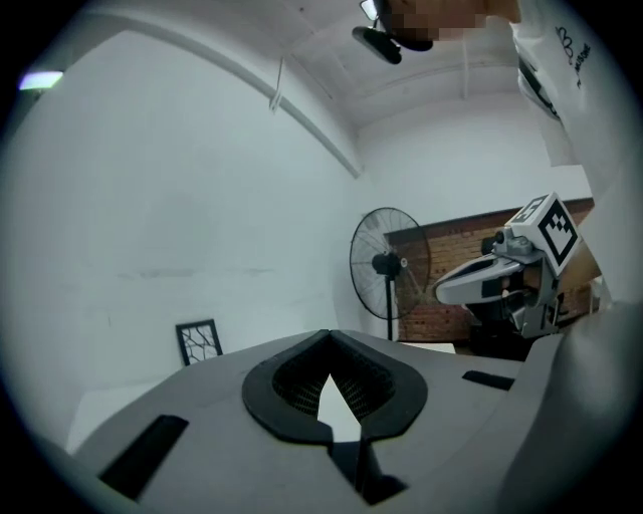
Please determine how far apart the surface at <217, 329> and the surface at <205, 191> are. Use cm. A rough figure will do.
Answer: I'd say 45 cm.
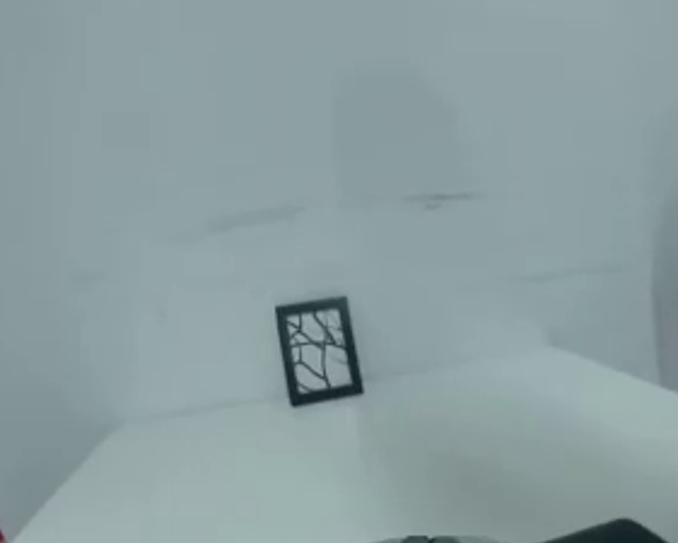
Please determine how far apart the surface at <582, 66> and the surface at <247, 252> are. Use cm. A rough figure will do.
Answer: I'd say 72 cm.
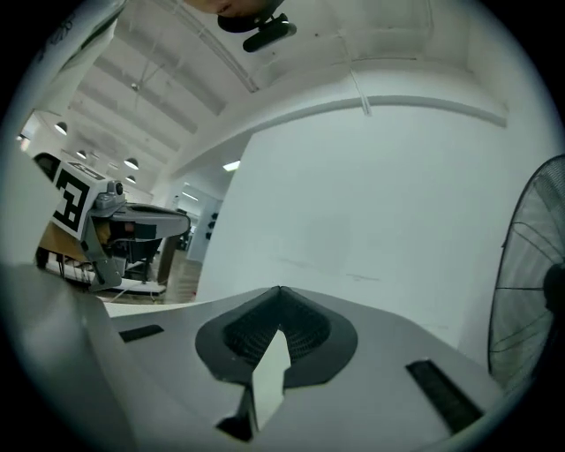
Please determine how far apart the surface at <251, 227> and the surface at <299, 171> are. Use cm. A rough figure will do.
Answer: I'd say 44 cm.
